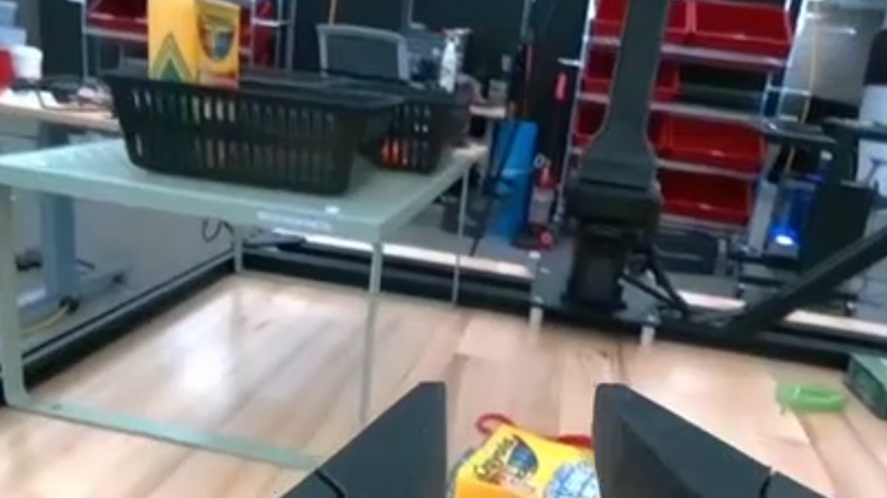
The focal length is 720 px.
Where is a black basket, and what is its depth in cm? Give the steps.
Pixel: (279, 133)
Opposite edges: (116, 108), (379, 144)
Size in pixels = √((379 - 116)² + (144 - 108)²) = 265 px
Actual size ≈ 14.8 cm
Distance = focal length · actual size / size in pixels = 720 · 14.8 / 265 = 40.2 cm
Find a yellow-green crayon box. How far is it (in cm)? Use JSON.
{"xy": [525, 490], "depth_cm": 37.8}
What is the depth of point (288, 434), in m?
0.451
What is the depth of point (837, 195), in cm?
339.6
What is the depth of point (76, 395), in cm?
46.4
